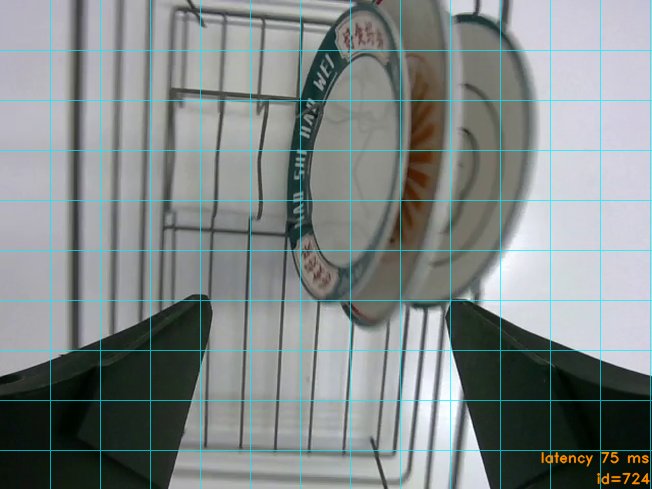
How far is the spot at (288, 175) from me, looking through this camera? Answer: About 0.324 metres.
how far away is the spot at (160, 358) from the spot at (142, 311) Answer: About 0.293 metres.
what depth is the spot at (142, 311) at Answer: About 0.368 metres.
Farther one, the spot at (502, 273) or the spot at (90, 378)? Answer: The spot at (502, 273).
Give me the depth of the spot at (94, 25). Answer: About 0.337 metres.
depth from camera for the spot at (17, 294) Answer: About 0.364 metres.
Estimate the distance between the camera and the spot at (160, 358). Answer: About 0.107 metres.
